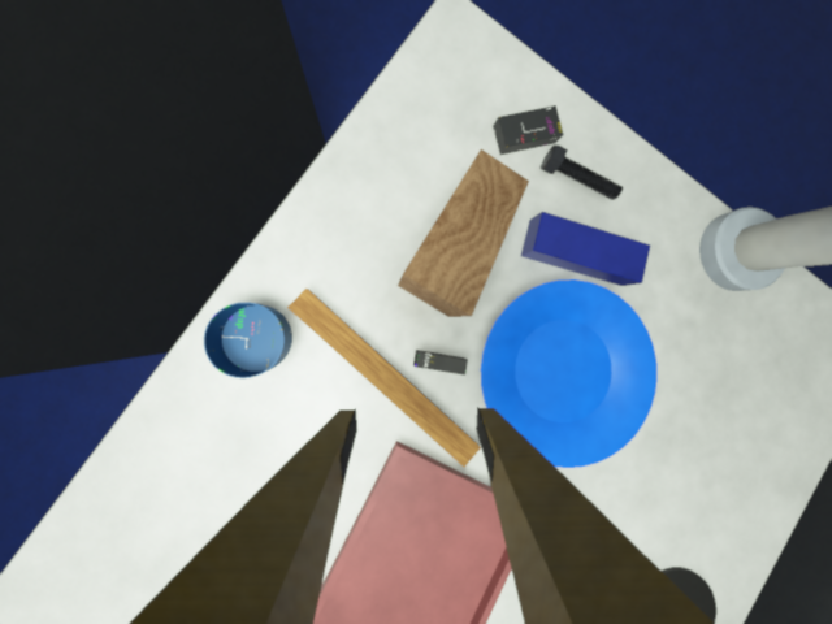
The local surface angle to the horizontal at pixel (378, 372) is 0 deg.
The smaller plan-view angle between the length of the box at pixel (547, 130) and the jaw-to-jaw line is 14 deg.
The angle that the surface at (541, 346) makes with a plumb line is 90 deg.
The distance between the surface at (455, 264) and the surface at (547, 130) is 19.0 centimeters.
